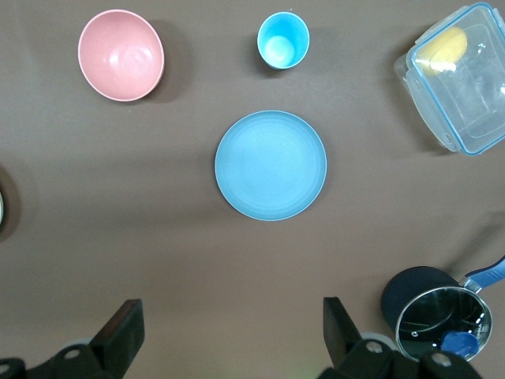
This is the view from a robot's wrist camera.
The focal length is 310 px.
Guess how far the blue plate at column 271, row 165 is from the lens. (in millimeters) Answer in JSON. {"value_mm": 560}
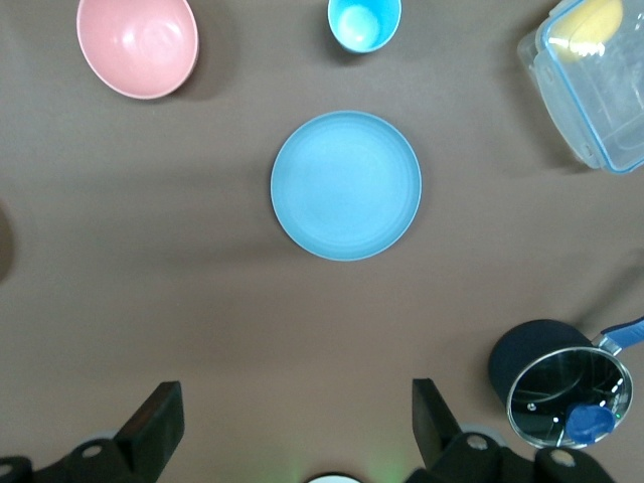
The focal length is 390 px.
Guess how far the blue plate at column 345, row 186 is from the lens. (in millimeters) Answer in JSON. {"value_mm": 530}
